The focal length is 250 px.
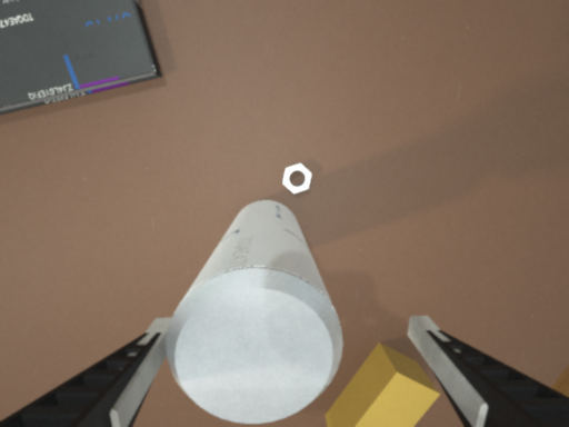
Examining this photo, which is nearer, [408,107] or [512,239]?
[408,107]

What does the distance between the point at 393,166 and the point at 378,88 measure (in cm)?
5.9

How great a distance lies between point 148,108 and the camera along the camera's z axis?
0.586 ft

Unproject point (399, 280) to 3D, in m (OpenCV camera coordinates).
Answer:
(0.101, 0.059, 0.217)

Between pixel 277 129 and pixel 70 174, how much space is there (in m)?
0.159

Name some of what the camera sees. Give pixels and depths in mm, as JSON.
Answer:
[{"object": "can", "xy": [256, 323], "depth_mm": 68}, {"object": "nut", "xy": [307, 178], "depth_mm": 184}, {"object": "block", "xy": [383, 393], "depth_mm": 199}]

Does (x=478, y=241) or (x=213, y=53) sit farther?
(x=478, y=241)

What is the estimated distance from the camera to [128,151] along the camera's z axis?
7.24 inches

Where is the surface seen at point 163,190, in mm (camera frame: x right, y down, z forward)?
(-93, -18, 191)

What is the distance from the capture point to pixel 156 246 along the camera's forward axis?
0.200 m

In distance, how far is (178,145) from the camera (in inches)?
7.27

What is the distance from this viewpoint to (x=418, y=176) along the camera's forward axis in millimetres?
199

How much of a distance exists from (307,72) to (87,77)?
5.80 inches

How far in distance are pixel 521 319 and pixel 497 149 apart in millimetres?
163

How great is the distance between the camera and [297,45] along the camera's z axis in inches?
6.89

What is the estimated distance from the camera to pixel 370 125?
0.619 ft

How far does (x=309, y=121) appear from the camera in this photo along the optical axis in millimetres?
186
